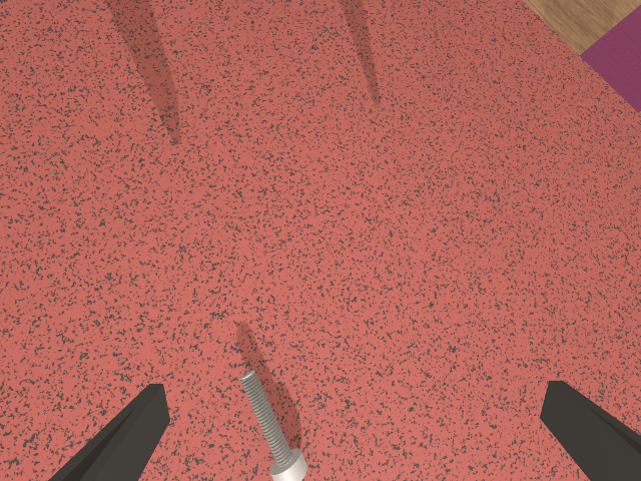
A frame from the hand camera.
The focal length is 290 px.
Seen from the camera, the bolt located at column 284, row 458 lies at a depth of 128 millimetres.
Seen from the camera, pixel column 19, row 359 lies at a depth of 133 millimetres.
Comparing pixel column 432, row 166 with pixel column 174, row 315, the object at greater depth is pixel column 432, row 166.
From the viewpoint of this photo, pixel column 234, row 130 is 169 millimetres away.
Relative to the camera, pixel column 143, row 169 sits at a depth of 158 millimetres.
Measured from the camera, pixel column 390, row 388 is 150 millimetres away.
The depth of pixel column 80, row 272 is 143 millimetres.
